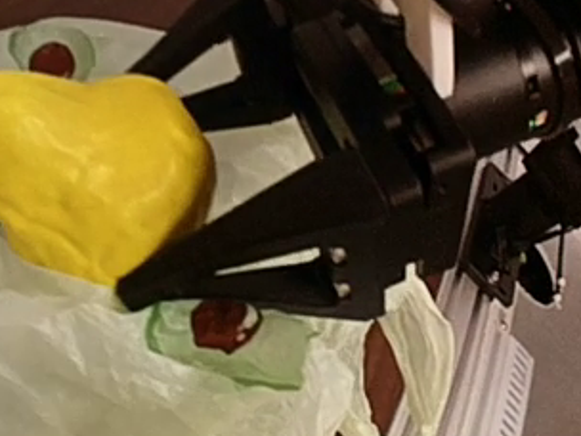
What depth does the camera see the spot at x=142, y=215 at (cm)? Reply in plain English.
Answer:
The spot at x=142, y=215 appears at a camera distance of 16.7 centimeters.
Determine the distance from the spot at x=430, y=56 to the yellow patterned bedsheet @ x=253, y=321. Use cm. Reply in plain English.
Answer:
I'd need a view that shows the yellow patterned bedsheet, and this one doesn't.
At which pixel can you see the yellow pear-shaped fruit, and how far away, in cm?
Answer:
x=79, y=171, 15.8 centimeters
